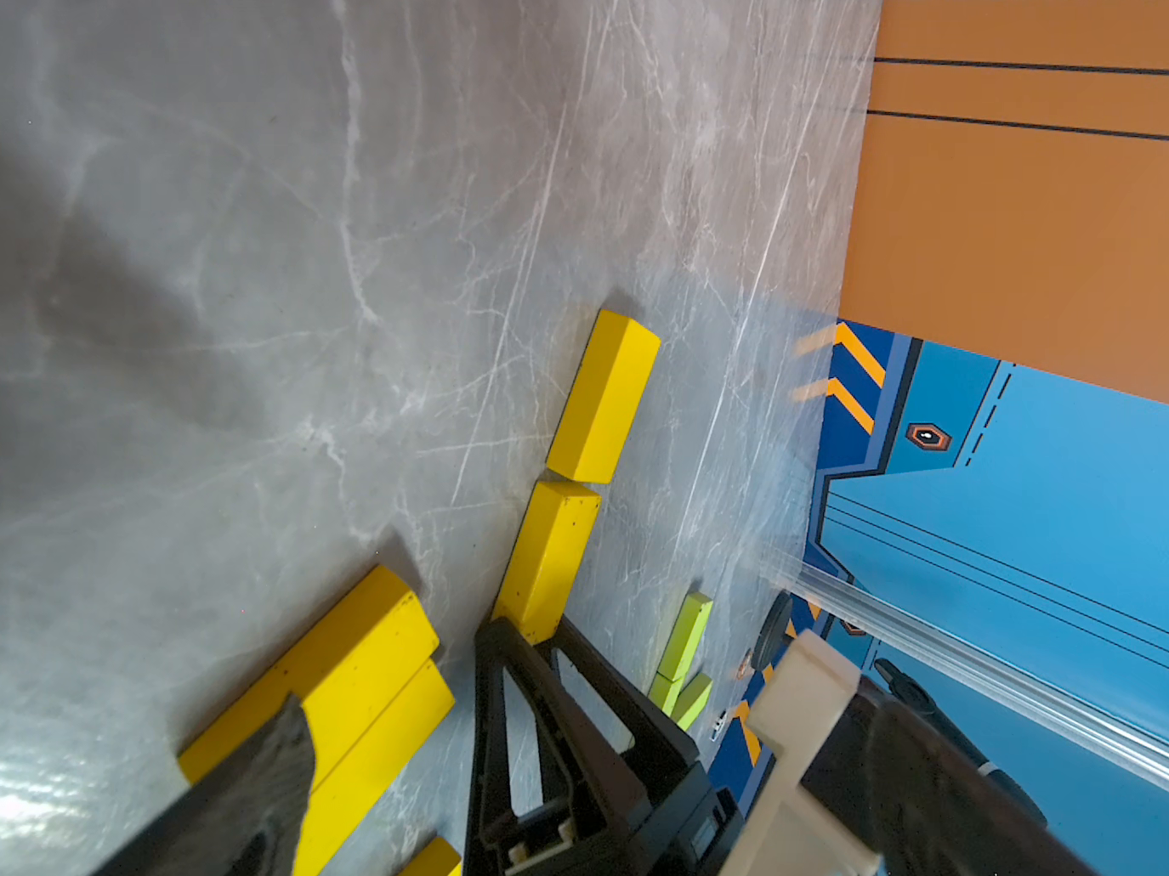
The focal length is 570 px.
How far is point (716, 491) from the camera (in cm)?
41.3
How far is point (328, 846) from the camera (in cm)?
15.9
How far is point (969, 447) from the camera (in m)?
0.61
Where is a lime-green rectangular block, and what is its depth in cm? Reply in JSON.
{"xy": [695, 607], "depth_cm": 43.5}
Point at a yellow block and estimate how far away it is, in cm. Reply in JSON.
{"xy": [616, 366], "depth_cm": 21.1}
